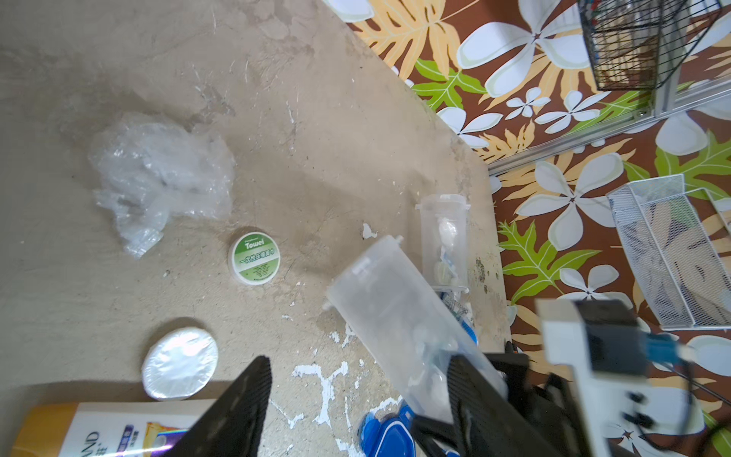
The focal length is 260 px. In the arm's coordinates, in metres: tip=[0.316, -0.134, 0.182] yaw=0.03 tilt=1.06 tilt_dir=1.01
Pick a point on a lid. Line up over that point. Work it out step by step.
Lid: pixel (179, 367)
Where the gripper would land: (219, 346)
Error right in the image ≈ -0.024 m
Error up in the image ≈ -0.011 m
Image right, in the arm's axes = (cos(yaw), sin(yaw)) = (cos(0.03), sin(0.03)) = (1.000, 0.030)
Image up, in the arm's axes = (-sin(yaw), cos(yaw)) = (-0.030, 1.000)
Move = error right × image right + error up × image up = -0.024 × (1.000, 0.030) + (-0.011) × (-0.030, 1.000) = (-0.024, -0.012) m
New position = tip + move = (0.316, -0.134) + (-0.024, -0.012) = (0.292, -0.146) m
Length of the move = √((-0.024)² + (-0.012)²) = 0.027 m
Lined up before moving (within 0.02 m)? 0.027 ≥ 0.02, so no
